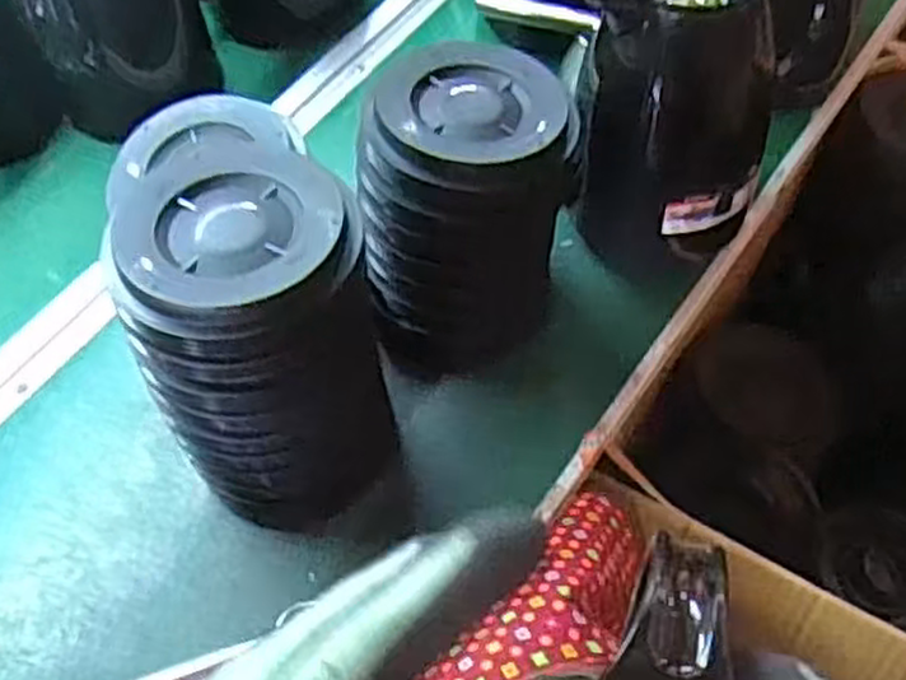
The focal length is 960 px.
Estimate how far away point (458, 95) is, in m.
0.540
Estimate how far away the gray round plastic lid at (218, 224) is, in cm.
45.7
